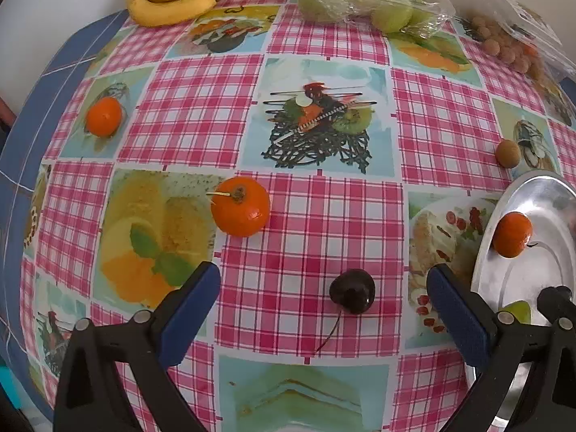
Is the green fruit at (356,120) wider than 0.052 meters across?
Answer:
nope
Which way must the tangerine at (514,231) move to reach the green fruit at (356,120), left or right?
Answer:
left
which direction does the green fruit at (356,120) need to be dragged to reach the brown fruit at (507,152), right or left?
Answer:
right
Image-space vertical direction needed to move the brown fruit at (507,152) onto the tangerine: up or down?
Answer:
down
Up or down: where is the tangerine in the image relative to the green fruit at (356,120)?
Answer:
down
